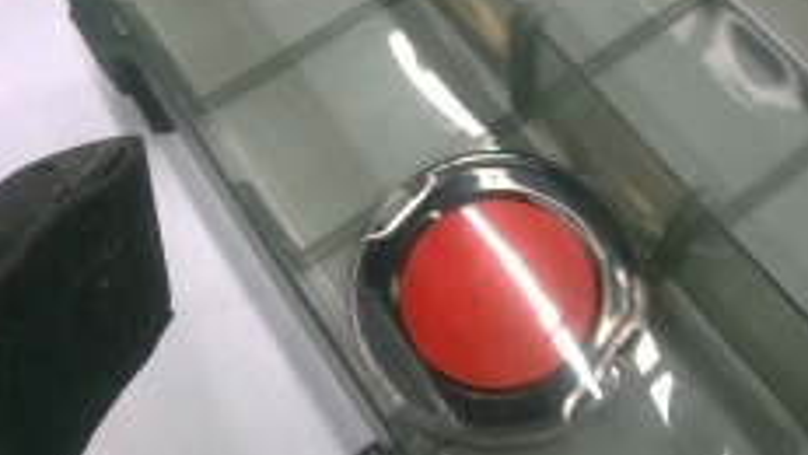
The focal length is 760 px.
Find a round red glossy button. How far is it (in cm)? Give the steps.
Position in the image: (498, 288)
Opposite edges: (429, 363), (565, 227)
Size in pixels = √((565 - 429)² + (363 - 227)²) = 192 px
True size ≈ 4.0 cm
Depth = focal length × true size / size in pixels = 760 × 4.0 / 192 = 15.8 cm
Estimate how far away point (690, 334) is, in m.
0.159
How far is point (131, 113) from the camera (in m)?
0.187
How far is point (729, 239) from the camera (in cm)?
13.0
